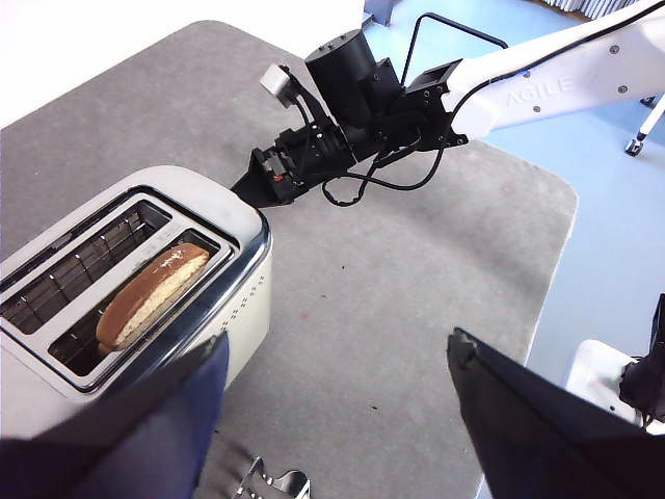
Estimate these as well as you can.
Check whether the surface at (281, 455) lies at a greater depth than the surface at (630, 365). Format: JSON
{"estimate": false}
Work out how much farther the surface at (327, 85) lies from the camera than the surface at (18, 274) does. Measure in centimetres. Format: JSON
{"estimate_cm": 8.2}
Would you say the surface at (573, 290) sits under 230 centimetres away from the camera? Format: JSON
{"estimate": true}
